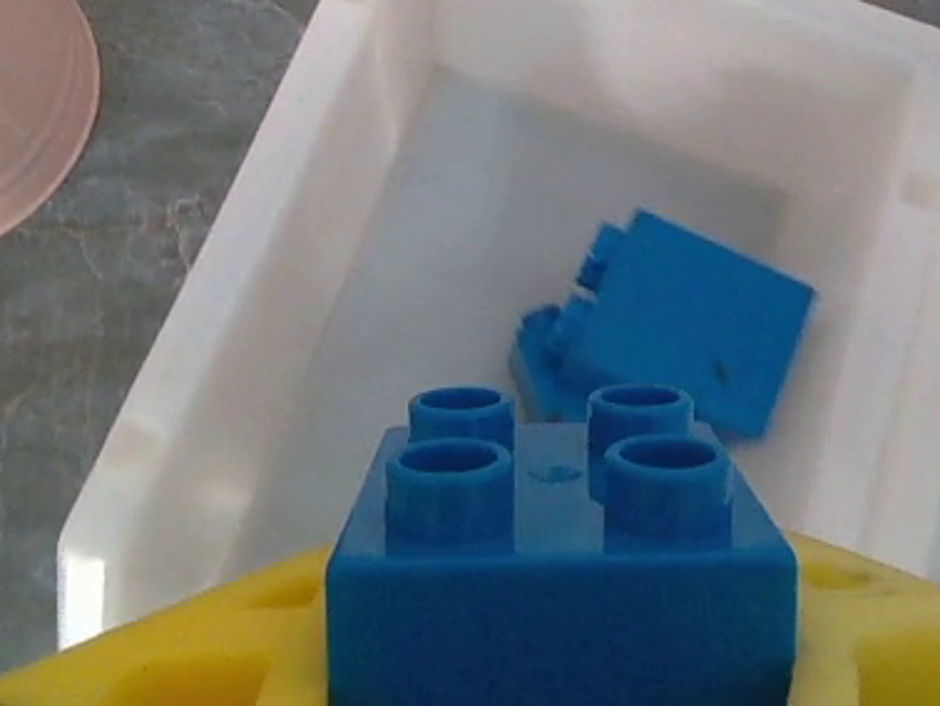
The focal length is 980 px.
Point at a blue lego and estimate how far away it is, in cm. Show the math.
Pixel: (550, 652)
Edges: (327, 602), (794, 602)
Apparent size = 794 − 327 = 467 px
Actual size ≈ 3.2 cm
Depth = focal length × actual size ÷ apparent size = 980 × 3.2 ÷ 467 = 6.7 cm
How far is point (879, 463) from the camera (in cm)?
16.5
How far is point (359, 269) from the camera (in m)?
0.24
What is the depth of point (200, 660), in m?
0.07
